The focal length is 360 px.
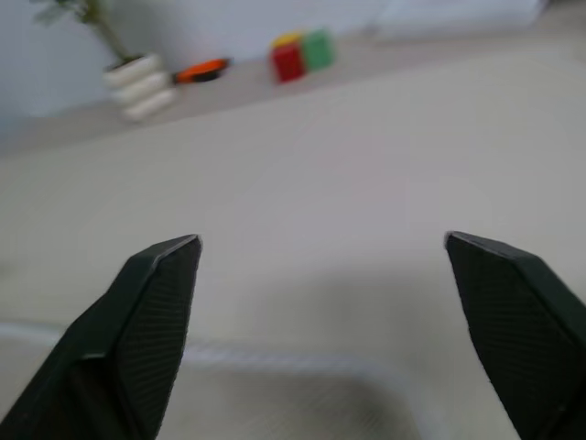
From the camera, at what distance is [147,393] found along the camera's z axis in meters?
0.07

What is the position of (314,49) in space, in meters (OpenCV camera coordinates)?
(0.033, -0.232, 0.490)

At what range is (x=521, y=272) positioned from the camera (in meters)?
0.07

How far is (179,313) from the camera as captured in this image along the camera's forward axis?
8.1 centimetres

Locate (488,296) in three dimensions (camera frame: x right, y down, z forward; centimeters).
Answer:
(4.3, 1.7, 7.9)

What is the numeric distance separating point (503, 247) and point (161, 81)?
0.59 metres

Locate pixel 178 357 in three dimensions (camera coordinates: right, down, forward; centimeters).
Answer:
(-2.5, 3.0, 8.0)

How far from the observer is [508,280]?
7.2 cm

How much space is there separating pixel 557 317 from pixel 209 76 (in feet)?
2.16

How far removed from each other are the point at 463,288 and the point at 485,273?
0.039 feet

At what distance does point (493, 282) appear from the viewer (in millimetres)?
77

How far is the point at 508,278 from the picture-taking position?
0.235 feet

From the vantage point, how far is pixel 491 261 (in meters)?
0.08

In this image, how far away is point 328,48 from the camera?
488mm

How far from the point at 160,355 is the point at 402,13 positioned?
54.7cm

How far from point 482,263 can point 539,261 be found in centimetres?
1.2

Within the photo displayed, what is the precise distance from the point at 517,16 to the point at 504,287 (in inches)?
18.38

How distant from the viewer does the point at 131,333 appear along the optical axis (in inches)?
2.37
